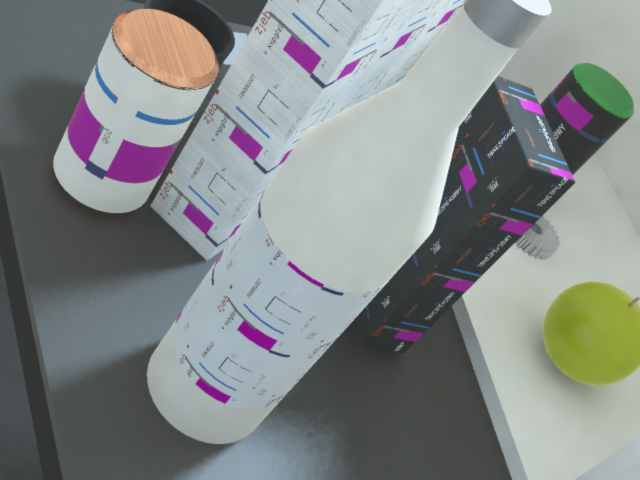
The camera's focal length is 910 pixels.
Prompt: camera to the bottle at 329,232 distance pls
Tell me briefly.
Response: The camera is 40.2 centimetres from the bottle at 329,232.

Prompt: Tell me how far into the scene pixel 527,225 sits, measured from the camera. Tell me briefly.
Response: It's roughly 55.5 centimetres from the lens.

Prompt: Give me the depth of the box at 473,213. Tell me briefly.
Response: Maybe 55.0 centimetres.

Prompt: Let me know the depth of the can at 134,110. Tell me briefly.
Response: 52.5 centimetres.

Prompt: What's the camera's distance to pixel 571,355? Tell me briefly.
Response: Approximately 66.5 centimetres.

